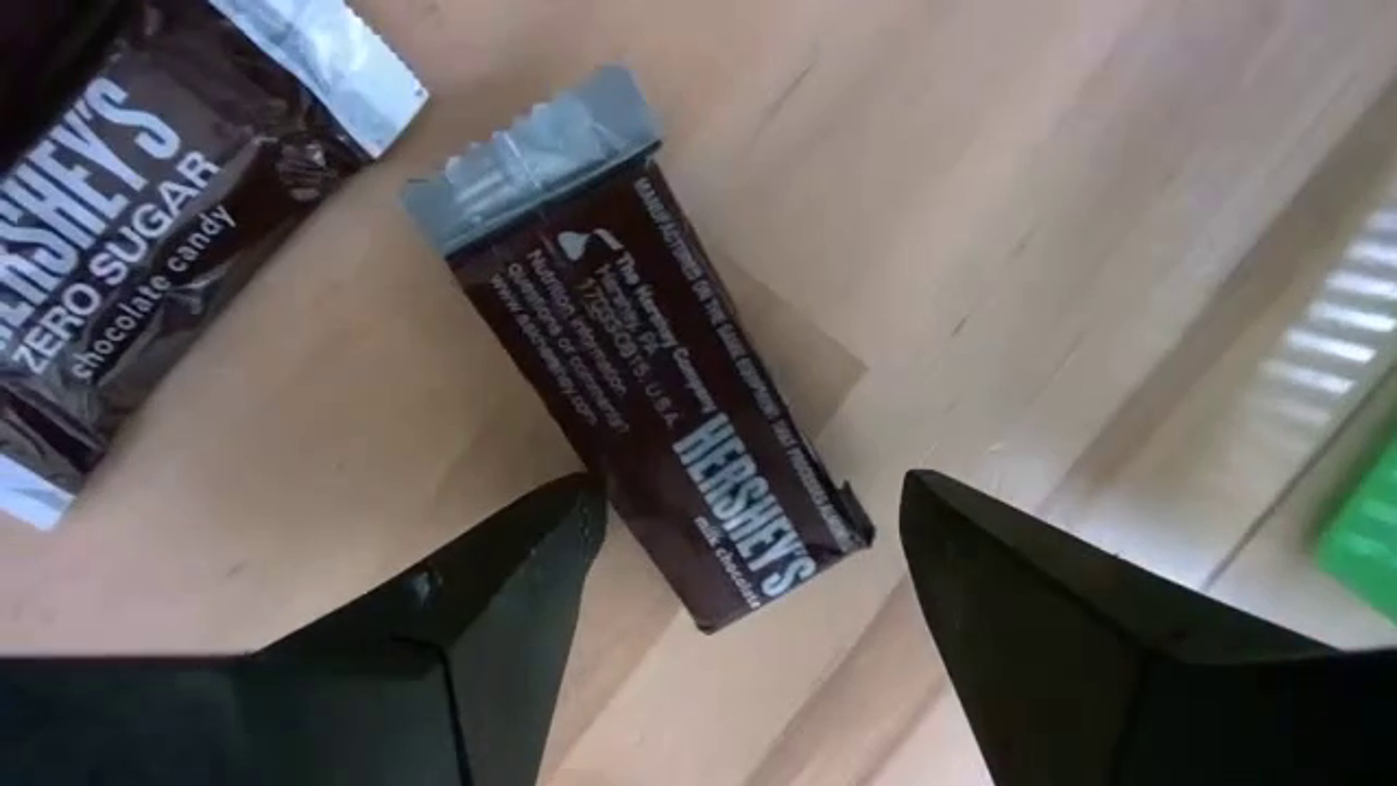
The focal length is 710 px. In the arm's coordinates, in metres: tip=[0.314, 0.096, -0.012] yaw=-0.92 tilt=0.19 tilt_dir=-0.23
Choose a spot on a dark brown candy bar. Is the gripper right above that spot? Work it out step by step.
Dark brown candy bar: at (551, 217)
Where the gripper would land: (764, 511)
Offset right in the picture ≈ -0.030 m
Offset up in the picture ≈ 0.043 m
Picture right, in the arm's axes = (cos(yaw), sin(yaw)) = (cos(-0.92), sin(-0.92)) = (0.606, -0.796)
Picture up, in the arm's axes = (-sin(yaw), cos(yaw)) = (0.796, 0.606)
Move = offset right × picture right + offset up × picture up = -0.030 × (0.606, -0.796) + 0.043 × (0.796, 0.606) = (0.016, 0.050) m
Goal = tip + move = (0.314, 0.096) + (0.016, 0.050) = (0.330, 0.146) m
Distance to move = √(0.016² + 0.050²) = 0.052 m
Lined up (within 0.02 m)? 0.052 ≥ 0.02, so no
